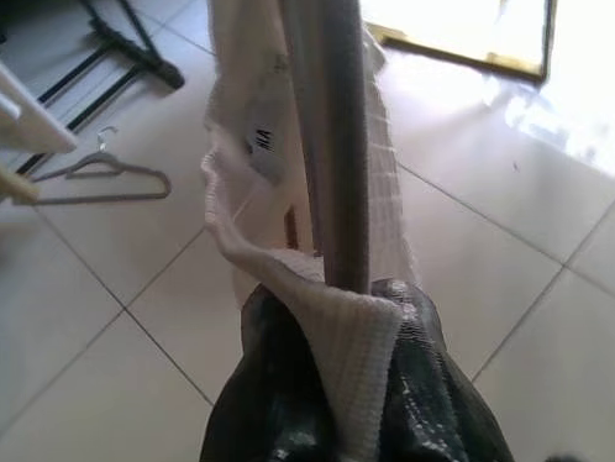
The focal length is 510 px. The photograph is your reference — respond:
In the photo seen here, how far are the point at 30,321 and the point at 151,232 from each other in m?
0.292

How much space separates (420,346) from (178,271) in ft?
3.022

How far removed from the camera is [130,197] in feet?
3.431

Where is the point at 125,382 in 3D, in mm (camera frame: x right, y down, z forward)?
(-322, 267, 865)

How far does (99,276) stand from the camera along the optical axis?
974 millimetres

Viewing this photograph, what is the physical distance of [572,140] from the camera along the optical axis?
0.943 metres

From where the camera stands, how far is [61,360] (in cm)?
90.5

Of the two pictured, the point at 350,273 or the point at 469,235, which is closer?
the point at 350,273

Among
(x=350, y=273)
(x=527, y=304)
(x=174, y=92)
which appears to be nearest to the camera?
(x=350, y=273)

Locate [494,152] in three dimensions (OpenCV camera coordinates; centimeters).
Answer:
(34.8, -14.6, 95.4)

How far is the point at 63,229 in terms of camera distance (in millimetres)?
1050

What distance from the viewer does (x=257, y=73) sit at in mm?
147

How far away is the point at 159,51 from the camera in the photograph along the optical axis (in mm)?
1251

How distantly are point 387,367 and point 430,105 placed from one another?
1.020 meters

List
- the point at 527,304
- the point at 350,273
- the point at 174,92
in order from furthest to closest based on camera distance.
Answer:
the point at 174,92
the point at 527,304
the point at 350,273

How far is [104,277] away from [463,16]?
0.932m

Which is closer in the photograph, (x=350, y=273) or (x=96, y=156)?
(x=350, y=273)

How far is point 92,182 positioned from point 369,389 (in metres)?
1.153

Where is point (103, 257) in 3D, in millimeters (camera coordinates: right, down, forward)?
(-411, 53, 993)

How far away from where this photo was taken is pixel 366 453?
57 mm

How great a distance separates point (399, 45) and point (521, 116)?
0.299m

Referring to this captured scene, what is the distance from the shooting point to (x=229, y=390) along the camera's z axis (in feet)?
0.213
